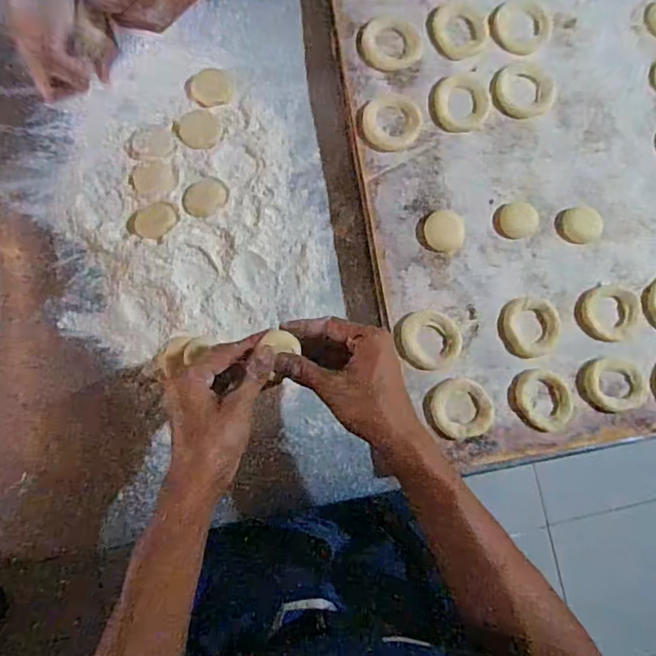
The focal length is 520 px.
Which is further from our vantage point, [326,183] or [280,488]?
[326,183]

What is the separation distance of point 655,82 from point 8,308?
2.475 ft

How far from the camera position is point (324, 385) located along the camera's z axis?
41.2 centimetres

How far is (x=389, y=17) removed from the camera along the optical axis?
0.575m

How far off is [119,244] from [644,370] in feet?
1.818

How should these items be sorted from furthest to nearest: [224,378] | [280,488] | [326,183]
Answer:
1. [326,183]
2. [280,488]
3. [224,378]

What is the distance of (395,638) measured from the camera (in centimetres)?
41.9

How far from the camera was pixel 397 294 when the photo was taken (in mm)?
526

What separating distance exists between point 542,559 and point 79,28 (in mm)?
1536

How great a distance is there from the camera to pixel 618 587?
1413 millimetres

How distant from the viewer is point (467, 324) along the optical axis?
0.531 metres

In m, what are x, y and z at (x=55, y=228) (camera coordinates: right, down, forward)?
(-0.284, -0.104, 0.544)

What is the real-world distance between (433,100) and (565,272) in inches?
9.16

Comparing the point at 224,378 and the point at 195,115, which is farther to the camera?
the point at 195,115

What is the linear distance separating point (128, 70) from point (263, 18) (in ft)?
0.548

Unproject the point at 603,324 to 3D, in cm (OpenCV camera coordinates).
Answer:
(28.5, -0.4, 54.0)

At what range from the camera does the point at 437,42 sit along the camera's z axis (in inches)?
22.67

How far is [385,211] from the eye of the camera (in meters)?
0.539

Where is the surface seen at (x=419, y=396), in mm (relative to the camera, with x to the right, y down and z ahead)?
(89, 67, 510)

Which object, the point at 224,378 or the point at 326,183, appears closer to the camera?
the point at 224,378

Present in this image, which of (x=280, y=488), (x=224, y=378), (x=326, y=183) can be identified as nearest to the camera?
(x=224, y=378)

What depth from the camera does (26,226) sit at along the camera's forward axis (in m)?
0.541

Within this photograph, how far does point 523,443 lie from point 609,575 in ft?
3.948
